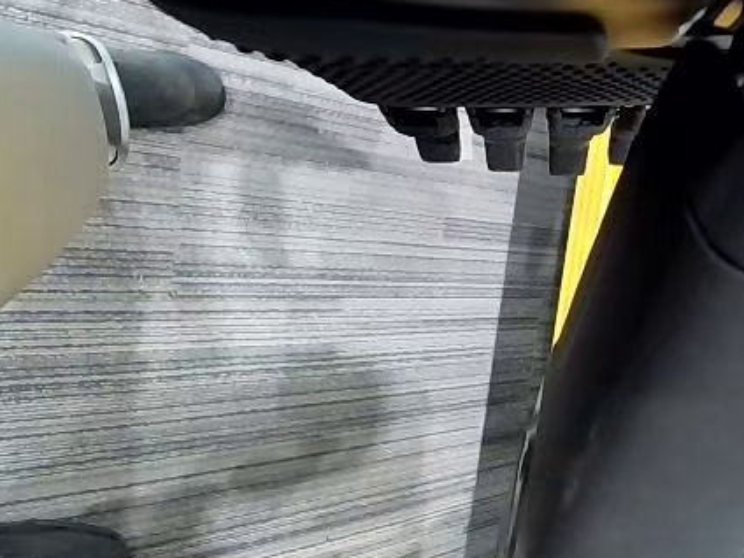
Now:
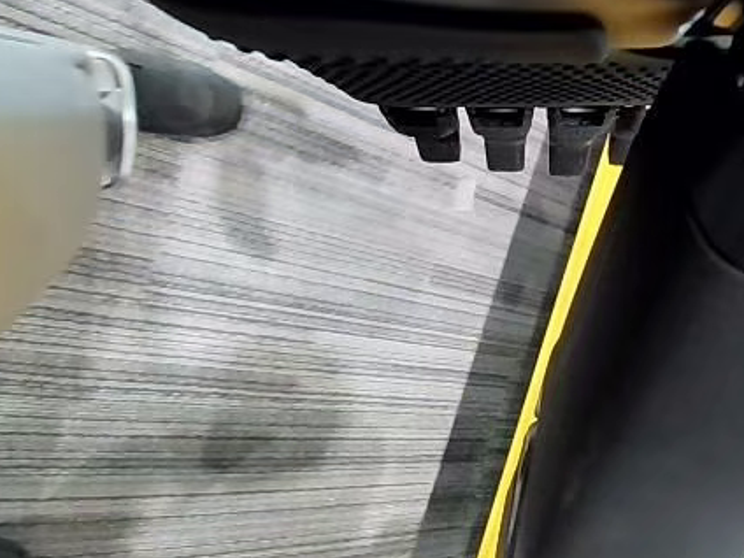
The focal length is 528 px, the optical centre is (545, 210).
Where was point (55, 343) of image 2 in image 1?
[101, 343]
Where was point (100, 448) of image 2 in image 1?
[165, 433]
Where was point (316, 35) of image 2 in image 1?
on the gripper
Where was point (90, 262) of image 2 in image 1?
[114, 262]
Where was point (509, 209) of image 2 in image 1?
hidden
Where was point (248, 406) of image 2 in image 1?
[294, 379]
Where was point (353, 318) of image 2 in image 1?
[377, 280]
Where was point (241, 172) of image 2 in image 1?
[239, 156]
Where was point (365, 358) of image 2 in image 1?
[397, 317]
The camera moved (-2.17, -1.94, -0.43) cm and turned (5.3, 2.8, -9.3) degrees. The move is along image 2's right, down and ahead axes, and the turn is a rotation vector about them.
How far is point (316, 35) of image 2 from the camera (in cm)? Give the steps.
Match in image 1: it moves with the camera, so can't triangulate
Depth by eye: about 6.2 cm
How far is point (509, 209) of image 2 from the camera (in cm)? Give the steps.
Match in image 1: hidden, so can't triangulate
Depth by eye: about 68.1 cm
